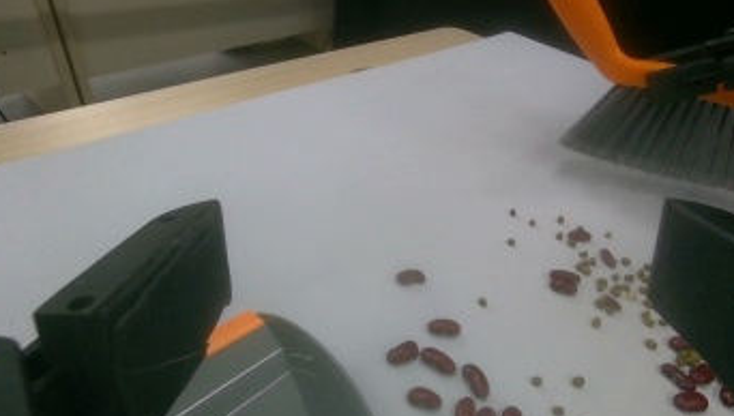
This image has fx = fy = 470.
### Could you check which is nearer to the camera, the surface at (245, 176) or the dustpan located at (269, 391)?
the dustpan located at (269, 391)

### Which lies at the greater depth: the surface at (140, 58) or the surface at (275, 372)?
the surface at (140, 58)

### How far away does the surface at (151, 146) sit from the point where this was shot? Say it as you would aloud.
thirty-four centimetres

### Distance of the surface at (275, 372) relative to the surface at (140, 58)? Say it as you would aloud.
one hundred forty-four centimetres

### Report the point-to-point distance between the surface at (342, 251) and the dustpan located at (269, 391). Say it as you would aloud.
nine centimetres

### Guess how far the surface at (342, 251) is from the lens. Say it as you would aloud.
twenty-eight centimetres

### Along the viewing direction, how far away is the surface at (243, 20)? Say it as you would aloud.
one hundred fifty-two centimetres

